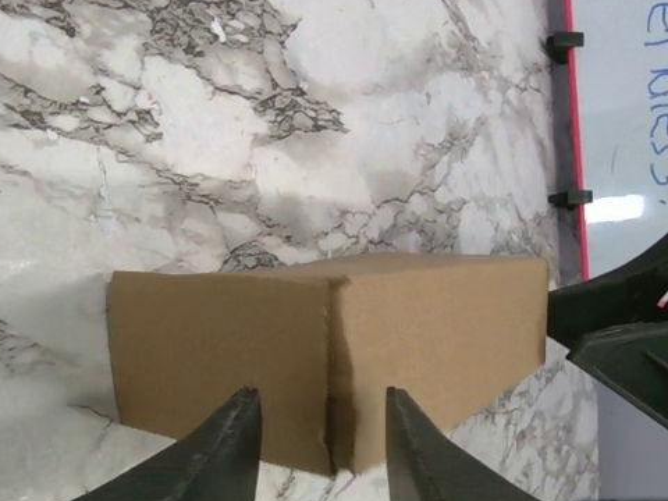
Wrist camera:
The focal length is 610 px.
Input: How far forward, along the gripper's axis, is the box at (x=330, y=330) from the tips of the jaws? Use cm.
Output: Approximately 1.3 cm.
